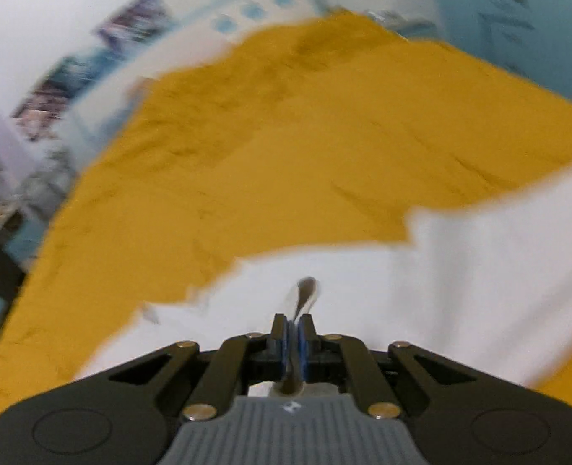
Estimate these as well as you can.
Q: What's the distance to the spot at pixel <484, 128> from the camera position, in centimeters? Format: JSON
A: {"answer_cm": 37.1}
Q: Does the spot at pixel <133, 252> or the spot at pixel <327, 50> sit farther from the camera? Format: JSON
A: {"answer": "spot at pixel <327, 50>"}
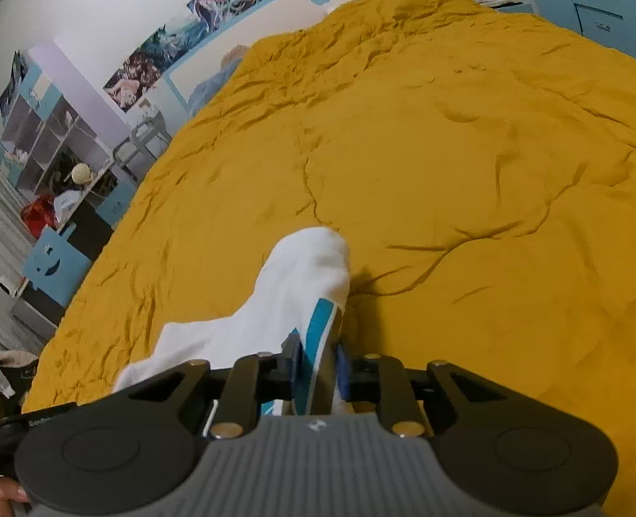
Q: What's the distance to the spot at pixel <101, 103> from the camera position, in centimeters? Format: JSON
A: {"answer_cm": 165.3}
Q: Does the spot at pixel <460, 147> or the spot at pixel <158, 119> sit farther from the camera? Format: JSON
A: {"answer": "spot at pixel <158, 119>"}
